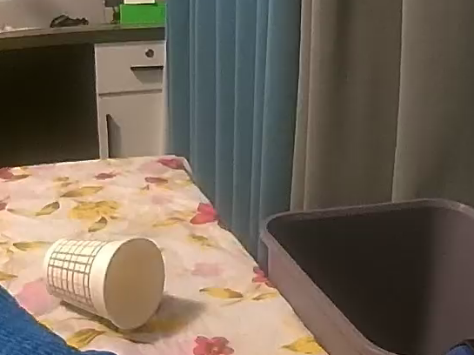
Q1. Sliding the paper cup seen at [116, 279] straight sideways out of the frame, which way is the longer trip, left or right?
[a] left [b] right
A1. [b]

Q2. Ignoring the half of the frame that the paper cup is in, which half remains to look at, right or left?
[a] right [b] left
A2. [a]

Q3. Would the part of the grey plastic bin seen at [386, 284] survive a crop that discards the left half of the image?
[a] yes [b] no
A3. [a]

